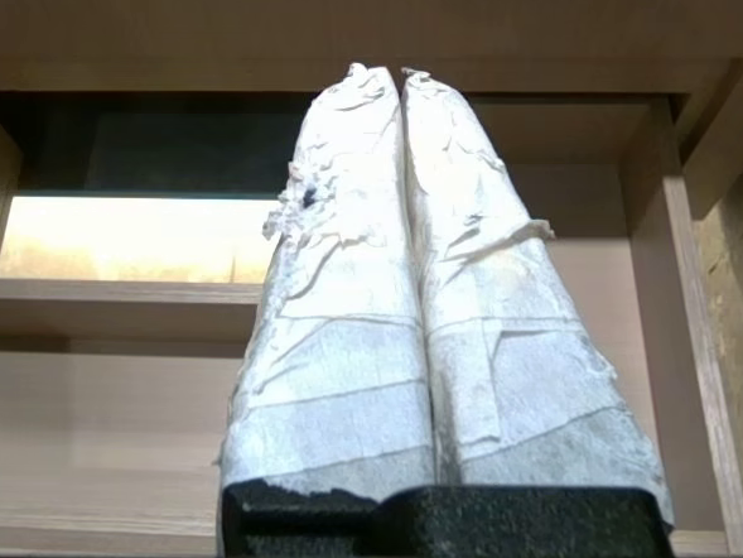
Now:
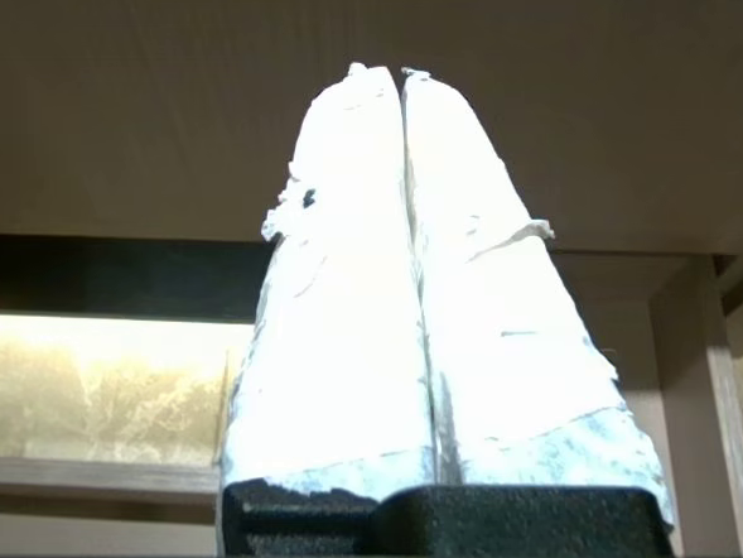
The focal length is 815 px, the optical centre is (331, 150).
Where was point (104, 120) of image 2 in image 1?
out of view
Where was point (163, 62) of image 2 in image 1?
out of view
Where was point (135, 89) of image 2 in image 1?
out of view
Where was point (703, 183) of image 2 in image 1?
out of view
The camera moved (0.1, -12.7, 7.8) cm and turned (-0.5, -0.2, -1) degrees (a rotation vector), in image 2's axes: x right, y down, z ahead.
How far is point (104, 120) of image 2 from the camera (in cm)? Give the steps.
In image 1: out of view, so can't triangulate
Estimated depth ≈ 43.0 cm
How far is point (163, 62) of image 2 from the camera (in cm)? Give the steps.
In image 1: out of view, so can't triangulate
Estimated depth ≈ 37.6 cm
